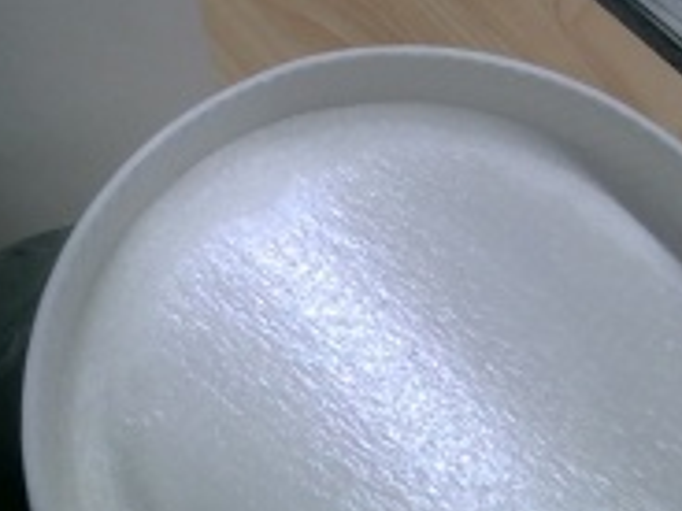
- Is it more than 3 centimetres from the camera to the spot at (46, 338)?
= Yes
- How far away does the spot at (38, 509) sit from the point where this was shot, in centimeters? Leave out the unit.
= 6.4
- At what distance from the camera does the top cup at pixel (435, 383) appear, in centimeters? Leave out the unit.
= 7.5
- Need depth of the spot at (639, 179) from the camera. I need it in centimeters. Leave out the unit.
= 8.5
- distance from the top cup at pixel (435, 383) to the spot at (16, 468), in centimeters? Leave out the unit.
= 3.9
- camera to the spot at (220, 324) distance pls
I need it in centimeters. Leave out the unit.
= 7.6
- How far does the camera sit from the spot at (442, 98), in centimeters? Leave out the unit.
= 8.7
